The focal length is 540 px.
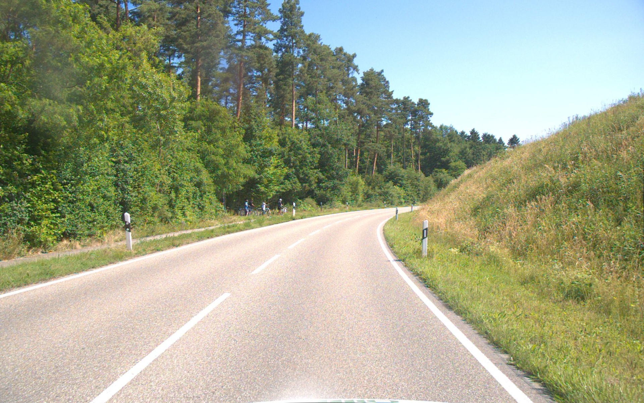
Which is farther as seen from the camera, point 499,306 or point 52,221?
point 52,221

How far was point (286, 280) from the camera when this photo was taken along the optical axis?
10098mm

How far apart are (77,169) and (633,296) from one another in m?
17.4

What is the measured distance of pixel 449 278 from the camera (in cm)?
965

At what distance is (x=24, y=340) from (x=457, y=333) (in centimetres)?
471

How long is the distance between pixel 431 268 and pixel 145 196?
692 inches

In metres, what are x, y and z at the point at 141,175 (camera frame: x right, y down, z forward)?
(-8.22, -0.98, 23.97)

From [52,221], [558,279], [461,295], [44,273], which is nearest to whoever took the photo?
[461,295]

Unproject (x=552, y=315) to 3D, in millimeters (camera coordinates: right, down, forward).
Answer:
(2917, 1453, 7023)

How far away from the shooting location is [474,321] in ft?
22.7

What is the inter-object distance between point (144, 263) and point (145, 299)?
455 centimetres

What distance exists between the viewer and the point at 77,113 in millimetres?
15806

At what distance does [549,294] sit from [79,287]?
299 inches

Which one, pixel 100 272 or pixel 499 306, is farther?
pixel 100 272

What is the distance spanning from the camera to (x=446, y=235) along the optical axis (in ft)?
63.5

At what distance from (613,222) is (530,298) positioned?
3437 mm

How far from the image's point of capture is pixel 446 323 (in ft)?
22.5

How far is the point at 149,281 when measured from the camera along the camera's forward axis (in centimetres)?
971

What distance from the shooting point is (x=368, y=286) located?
960 centimetres

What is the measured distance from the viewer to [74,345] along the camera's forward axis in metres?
5.50

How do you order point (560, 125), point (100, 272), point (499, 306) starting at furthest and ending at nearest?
1. point (560, 125)
2. point (100, 272)
3. point (499, 306)

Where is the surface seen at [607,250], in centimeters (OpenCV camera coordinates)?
(460, 81, 888)

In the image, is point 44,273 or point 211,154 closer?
point 44,273
